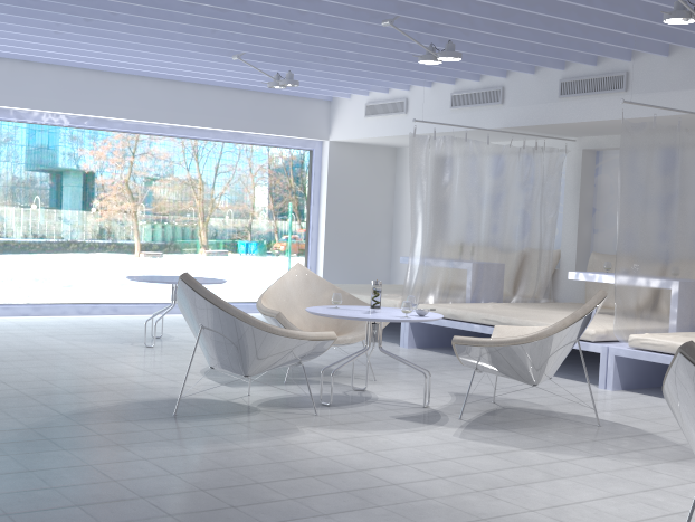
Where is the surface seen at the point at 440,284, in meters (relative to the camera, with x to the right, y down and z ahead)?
(0.83, 0.21, 8.81)

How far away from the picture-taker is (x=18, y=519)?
10.9 feet

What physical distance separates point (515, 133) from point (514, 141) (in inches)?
45.9

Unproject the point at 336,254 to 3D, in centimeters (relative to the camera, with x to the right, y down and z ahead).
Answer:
(-13, -8, 1159)

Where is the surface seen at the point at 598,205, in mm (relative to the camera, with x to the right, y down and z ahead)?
(2450, -545, 9752)

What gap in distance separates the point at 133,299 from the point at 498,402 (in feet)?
22.7

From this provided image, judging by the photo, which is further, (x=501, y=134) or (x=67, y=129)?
(x=67, y=129)

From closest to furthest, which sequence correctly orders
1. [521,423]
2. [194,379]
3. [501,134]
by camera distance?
[521,423]
[194,379]
[501,134]

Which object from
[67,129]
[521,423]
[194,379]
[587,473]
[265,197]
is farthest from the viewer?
[265,197]

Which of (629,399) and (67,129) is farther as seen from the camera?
(67,129)

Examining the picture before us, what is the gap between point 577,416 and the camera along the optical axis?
5.78 meters

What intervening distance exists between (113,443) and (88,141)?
7.70 meters

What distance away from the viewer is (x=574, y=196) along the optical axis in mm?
9738

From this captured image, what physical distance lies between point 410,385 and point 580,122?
311 cm

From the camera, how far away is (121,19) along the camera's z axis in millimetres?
7309

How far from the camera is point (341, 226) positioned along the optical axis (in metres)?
11.6

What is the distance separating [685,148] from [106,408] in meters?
4.47

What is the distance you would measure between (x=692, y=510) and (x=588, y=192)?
7.08 meters

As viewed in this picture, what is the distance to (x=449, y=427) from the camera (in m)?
5.26

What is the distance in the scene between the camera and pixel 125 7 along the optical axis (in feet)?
22.8

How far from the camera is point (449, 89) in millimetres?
9752

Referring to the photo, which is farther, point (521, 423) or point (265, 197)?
point (265, 197)

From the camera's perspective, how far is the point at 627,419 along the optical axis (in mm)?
5754
